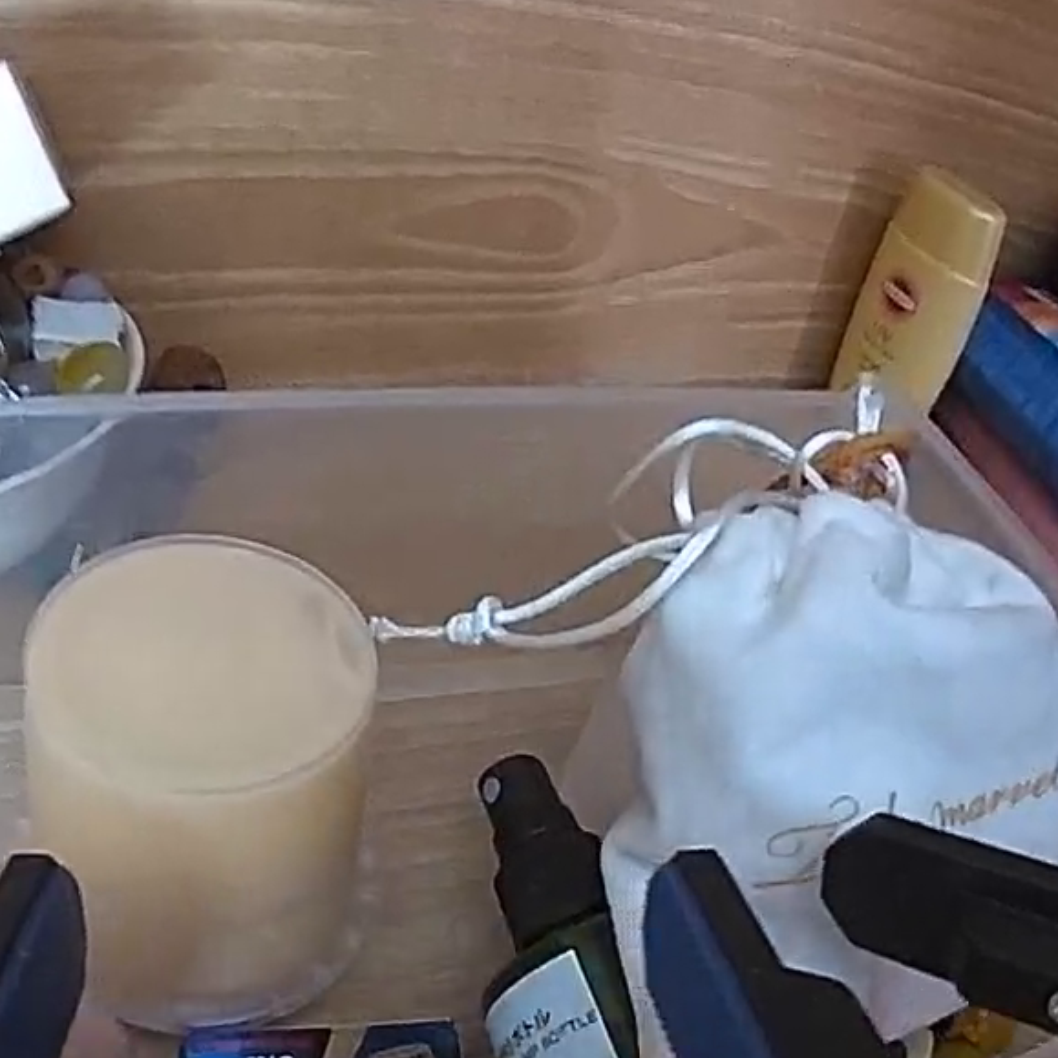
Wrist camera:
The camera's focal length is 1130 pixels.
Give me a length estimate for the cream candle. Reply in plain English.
Based on the photo, the length of the cream candle is estimated at 3.2 inches.
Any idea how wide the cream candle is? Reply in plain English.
The width across the cream candle works out to 1.9 inches.
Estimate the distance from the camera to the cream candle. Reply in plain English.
Measured from the camera, the cream candle is 6.4 inches away.
